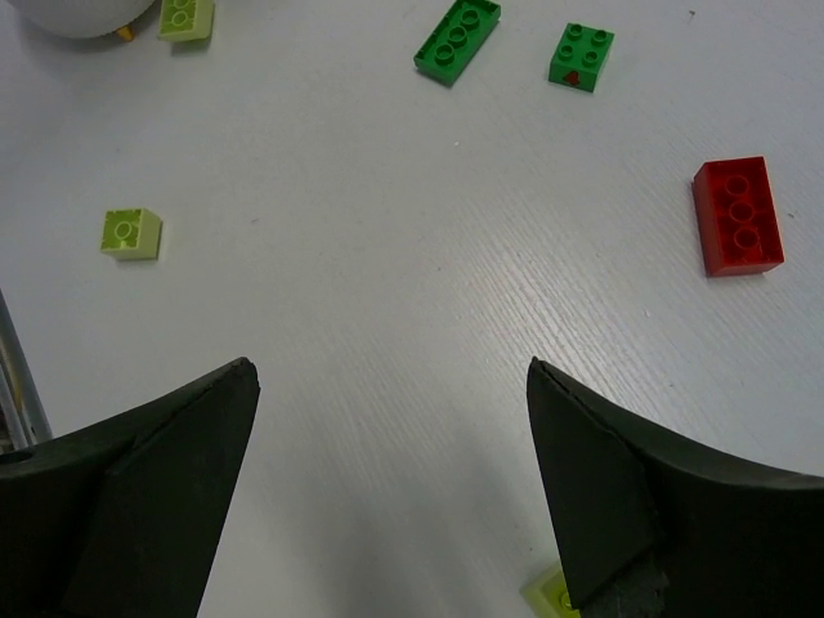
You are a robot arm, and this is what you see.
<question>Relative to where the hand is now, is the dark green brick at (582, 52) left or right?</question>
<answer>right</answer>
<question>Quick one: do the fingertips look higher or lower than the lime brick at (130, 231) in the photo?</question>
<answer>lower</answer>
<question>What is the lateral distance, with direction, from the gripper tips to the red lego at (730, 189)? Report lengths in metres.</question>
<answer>right 0.190 m</answer>
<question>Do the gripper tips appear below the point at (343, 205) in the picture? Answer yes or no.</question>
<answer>yes</answer>
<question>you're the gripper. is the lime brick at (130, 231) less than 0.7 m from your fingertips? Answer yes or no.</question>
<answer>yes</answer>
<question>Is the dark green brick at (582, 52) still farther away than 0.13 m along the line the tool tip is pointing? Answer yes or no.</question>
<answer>yes</answer>
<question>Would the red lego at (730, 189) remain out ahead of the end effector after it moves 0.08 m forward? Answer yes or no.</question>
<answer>yes</answer>
